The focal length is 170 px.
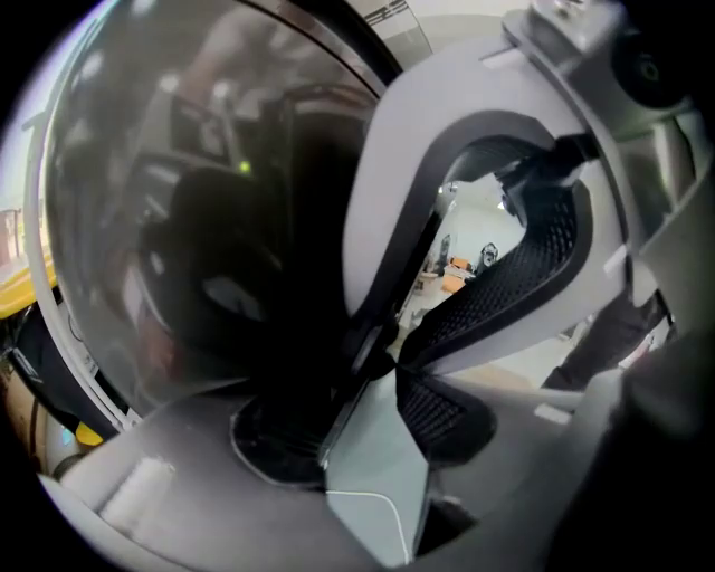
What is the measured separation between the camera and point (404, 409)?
82 mm

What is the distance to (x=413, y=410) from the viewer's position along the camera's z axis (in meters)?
0.074
